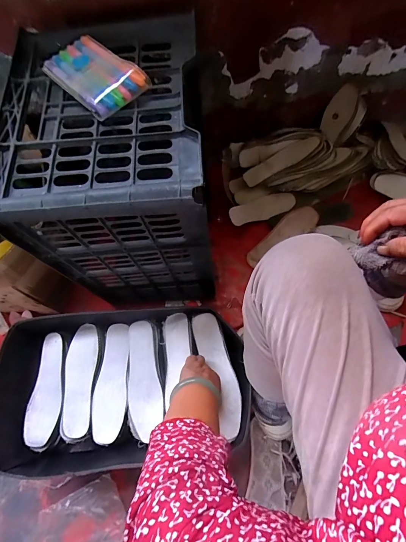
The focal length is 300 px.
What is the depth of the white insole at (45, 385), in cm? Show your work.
Endpoints: (61, 338), (33, 450)
Actual size ≈ 24.2 cm
Apparent size = √((61 - 33)² + (450 - 338)²) = 115 px
Distance = focal length · actual size / apparent size = 300 · 24.2 / 115 = 63.1 cm
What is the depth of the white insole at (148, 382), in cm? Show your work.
Endpoints: (146, 321), (146, 443)
Actual size ≈ 25.1 cm
Apparent size = 443 - 321 = 122 px
Distance = focal length · actual size / apparent size = 300 · 25.1 / 122 = 61.7 cm
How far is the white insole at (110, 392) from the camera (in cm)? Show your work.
Endpoints: (113, 324), (107, 445)
Actual size ≈ 25.2 cm
Apparent size = √((113 - 107)² + (445 - 324)²) = 121 px
Distance = focal length · actual size / apparent size = 300 · 25.2 / 121 = 62.5 cm
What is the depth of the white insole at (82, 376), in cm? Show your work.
Endpoints: (86, 323), (71, 442)
Actual size ≈ 25.1 cm
Apparent size = √((86 - 71)² + (442 - 323)²) = 120 px
Distance = focal length · actual size / apparent size = 300 · 25.1 / 120 = 62.8 cm
